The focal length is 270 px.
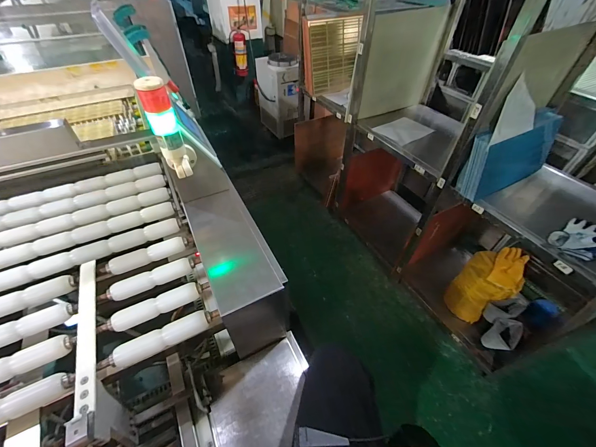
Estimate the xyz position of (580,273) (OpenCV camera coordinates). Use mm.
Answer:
(939, 165, 884)

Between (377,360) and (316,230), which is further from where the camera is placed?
(316,230)

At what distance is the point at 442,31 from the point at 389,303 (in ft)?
5.315

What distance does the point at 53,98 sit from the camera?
126.3cm

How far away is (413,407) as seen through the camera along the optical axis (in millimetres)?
1324

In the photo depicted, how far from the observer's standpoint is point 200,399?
0.596 meters

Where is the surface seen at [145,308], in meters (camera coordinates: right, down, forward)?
(-0.343, 0.191, 0.598)

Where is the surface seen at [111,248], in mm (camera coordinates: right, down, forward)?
(-506, 68, 721)

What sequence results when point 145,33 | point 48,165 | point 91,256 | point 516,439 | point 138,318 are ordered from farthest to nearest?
point 145,33 → point 516,439 → point 48,165 → point 91,256 → point 138,318

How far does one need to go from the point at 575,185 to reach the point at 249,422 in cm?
170.8

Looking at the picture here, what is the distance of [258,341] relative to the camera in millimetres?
686

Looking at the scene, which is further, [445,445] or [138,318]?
[445,445]

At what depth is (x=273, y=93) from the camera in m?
2.666

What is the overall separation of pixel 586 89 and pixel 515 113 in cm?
65.6

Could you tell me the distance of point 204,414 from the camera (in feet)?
2.080

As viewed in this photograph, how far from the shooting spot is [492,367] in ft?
4.630

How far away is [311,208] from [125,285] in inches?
64.03

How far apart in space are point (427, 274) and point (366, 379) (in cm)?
128.9

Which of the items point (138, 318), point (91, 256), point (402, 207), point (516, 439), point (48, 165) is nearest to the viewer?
point (138, 318)

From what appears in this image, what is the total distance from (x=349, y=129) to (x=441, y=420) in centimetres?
158.4

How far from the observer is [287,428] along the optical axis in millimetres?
618

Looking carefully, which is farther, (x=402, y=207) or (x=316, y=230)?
(x=402, y=207)

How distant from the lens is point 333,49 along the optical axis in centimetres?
176.3
